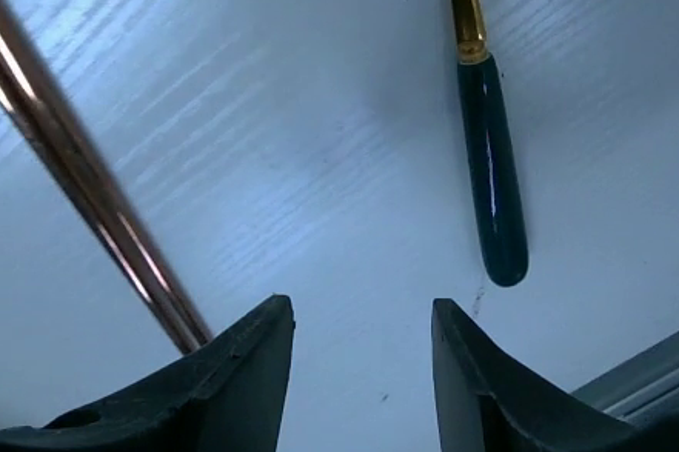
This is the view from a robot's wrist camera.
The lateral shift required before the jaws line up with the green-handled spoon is 34 millimetres to the right.
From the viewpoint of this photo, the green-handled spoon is 168 millimetres away.
